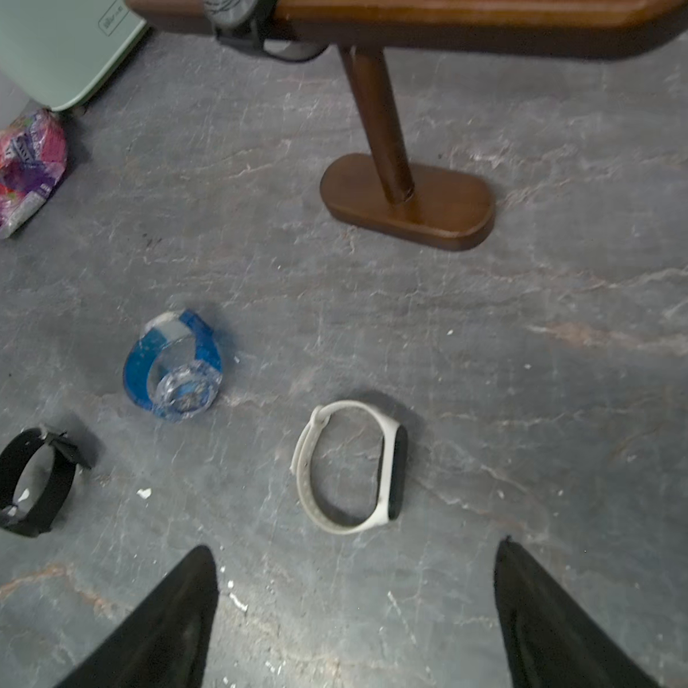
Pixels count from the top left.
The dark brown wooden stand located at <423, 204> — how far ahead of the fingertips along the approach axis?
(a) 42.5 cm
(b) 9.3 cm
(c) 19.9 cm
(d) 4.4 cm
(c) 19.9 cm
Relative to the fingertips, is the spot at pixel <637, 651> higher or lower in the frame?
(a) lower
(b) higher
(a) lower
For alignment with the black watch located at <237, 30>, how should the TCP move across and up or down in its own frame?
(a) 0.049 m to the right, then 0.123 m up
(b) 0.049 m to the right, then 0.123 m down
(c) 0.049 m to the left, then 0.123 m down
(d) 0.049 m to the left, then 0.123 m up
(d) 0.049 m to the left, then 0.123 m up
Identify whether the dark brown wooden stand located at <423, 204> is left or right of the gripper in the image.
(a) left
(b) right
(b) right
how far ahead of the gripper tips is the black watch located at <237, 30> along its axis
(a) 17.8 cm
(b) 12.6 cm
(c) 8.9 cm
(b) 12.6 cm
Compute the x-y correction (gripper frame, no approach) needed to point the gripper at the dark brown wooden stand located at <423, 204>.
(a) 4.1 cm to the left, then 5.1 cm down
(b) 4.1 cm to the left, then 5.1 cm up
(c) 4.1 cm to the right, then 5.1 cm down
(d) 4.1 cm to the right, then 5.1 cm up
(d) 4.1 cm to the right, then 5.1 cm up
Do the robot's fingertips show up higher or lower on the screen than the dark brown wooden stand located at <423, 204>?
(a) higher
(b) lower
(b) lower
